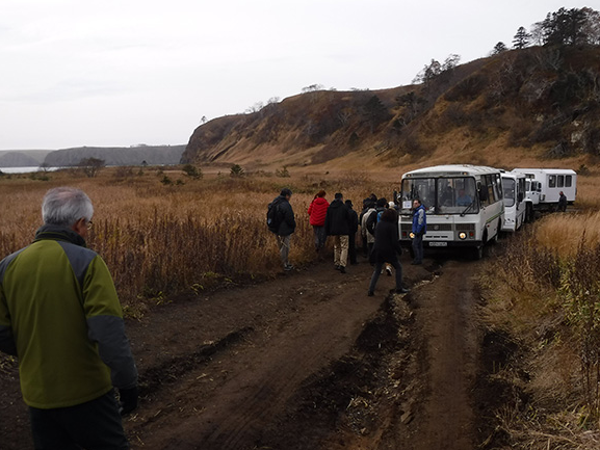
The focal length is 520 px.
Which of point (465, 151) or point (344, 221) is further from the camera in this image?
point (465, 151)

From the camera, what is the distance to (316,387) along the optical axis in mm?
5757

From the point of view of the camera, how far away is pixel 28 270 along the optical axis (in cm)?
297

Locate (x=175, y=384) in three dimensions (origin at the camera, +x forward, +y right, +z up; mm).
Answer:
(5776, -1364, -1746)

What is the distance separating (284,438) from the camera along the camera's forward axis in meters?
4.76

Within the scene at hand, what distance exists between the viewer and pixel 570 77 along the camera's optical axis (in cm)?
6903

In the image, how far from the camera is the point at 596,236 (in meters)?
7.73

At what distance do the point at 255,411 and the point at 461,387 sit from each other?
2.27 m

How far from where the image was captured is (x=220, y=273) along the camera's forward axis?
1051 cm

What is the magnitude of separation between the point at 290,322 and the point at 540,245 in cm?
550

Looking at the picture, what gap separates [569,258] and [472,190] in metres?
6.20

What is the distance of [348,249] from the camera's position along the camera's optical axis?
44.4ft

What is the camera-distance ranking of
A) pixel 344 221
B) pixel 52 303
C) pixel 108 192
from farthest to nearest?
pixel 108 192 → pixel 344 221 → pixel 52 303

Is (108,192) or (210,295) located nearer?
(210,295)

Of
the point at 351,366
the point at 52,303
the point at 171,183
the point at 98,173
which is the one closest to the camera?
the point at 52,303

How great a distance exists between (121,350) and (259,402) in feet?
8.82

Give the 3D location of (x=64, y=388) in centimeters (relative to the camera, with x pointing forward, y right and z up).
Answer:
(299, -131, -92)

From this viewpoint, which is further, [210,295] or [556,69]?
[556,69]

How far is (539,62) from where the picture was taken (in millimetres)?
77401

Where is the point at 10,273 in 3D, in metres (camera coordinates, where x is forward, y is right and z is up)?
(3.03, -1.63, -0.28)

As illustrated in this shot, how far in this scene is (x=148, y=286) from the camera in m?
9.02

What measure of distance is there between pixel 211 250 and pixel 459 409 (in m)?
6.46

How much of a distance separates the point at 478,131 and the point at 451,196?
6584 cm
